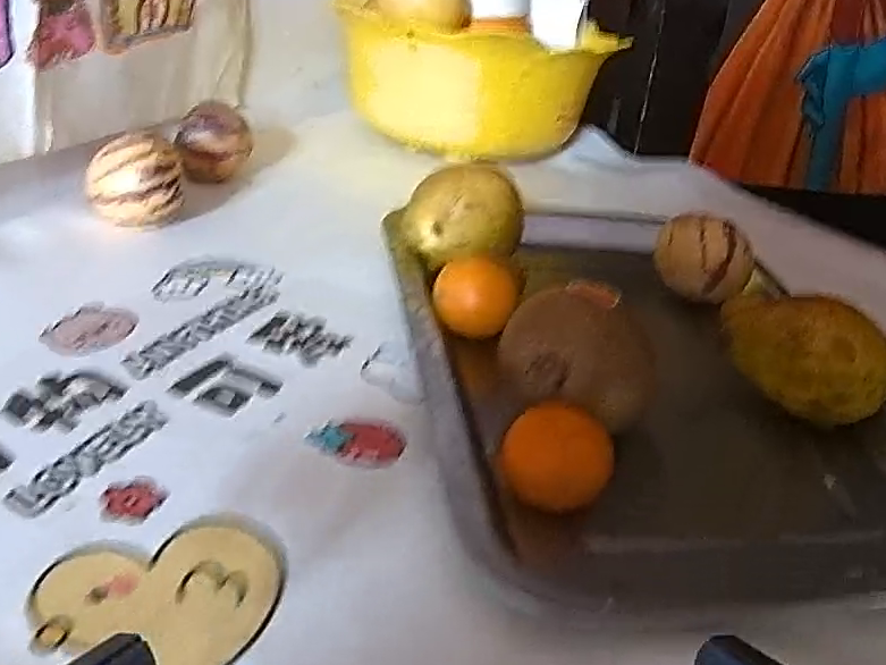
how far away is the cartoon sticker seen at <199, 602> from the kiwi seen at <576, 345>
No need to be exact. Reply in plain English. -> The cartoon sticker seen at <199, 602> lies at a distance from the kiwi seen at <576, 345> of about 0.14 meters.
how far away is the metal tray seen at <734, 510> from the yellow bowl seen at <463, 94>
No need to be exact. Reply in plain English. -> The metal tray seen at <734, 510> lies at a distance from the yellow bowl seen at <463, 94> of about 0.35 meters.
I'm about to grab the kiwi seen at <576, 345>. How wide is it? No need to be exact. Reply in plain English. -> The span of the kiwi seen at <576, 345> from edge to edge is 0.05 meters.
